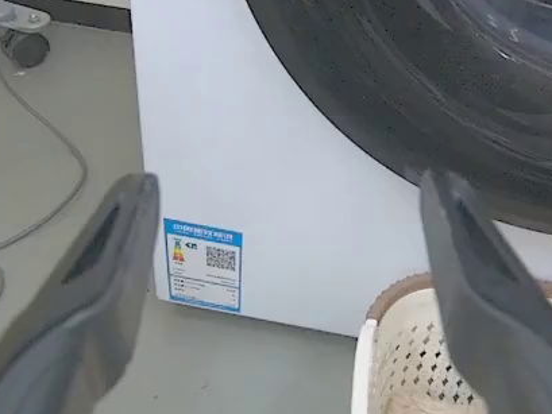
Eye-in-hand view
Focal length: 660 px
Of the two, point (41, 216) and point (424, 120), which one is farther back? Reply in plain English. It would be point (41, 216).
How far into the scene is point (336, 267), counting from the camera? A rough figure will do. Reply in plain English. Its depth is about 552 mm.
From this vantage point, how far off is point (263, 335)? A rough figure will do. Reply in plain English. That's 646 mm.
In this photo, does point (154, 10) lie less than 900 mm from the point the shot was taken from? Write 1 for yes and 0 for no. 1
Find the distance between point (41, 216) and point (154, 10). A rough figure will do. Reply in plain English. About 405 mm apart.
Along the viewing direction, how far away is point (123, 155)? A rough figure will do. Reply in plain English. 831 mm.
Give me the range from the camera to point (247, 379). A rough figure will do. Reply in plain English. Roughly 613 mm.
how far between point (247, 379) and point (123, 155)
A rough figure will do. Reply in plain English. approx 351 mm
